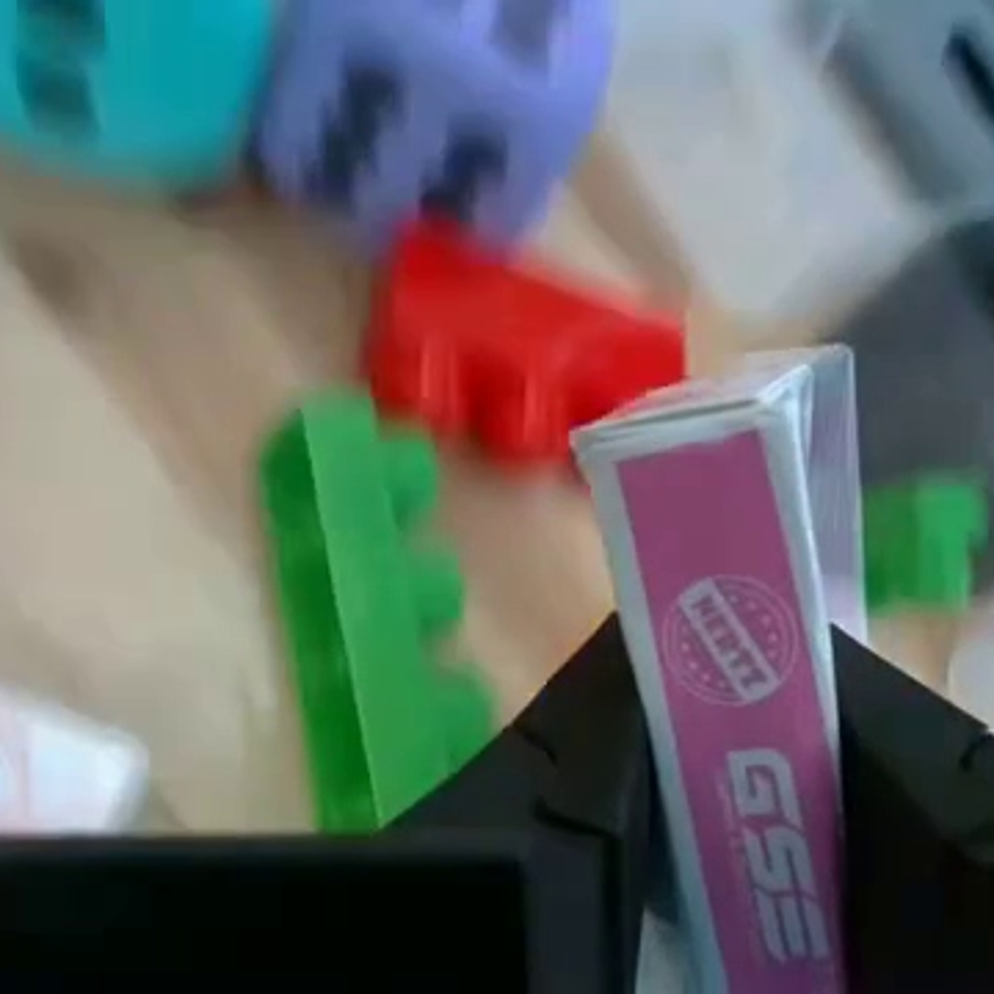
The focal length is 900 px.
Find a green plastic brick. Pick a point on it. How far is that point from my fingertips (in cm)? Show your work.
Where the fingertips would meet: pixel (722, 652), depth ≈ 10.9 cm
Green plastic brick: pixel (398, 716), depth ≈ 20.0 cm
Ahead = object depth − fingertip depth = 20.0 − 10.9 = 9.1 cm
Right of the fingertips ≈ -6.3 cm
Down from the fingertips ≈ 3.0 cm
Total distance = √(ahead² + right² + down²) = √(9.1² + (-6.3)² + 3.0²) = 11.5 cm
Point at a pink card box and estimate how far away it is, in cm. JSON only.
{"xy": [719, 465], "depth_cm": 7.2}
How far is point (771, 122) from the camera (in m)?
0.43
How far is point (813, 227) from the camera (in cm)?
41.4
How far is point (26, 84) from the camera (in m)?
0.20
